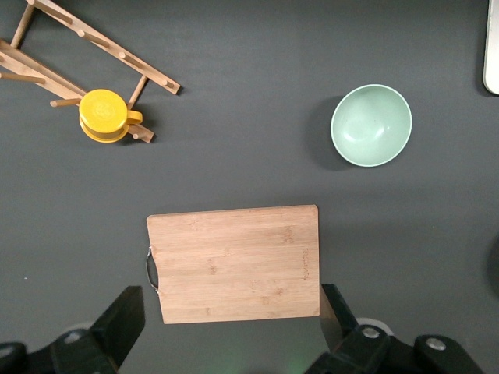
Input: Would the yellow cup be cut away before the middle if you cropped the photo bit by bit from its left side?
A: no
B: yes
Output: B
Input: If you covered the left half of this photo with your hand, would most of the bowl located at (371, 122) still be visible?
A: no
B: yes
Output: B
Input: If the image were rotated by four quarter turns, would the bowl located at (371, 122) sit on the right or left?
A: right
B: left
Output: A
